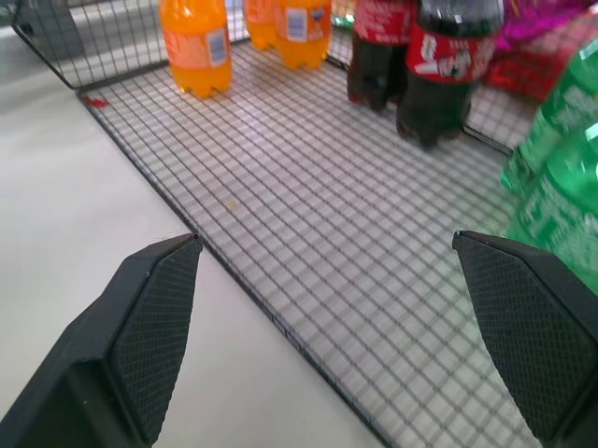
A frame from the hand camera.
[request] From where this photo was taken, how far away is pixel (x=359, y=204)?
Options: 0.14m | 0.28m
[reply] 0.28m
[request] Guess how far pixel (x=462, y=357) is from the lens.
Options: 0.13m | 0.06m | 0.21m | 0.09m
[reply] 0.21m
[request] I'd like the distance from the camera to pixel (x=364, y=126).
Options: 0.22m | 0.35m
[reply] 0.35m
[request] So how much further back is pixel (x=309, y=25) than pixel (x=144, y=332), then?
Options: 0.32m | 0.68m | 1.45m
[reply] 0.32m
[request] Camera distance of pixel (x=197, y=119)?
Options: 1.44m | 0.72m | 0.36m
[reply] 0.36m
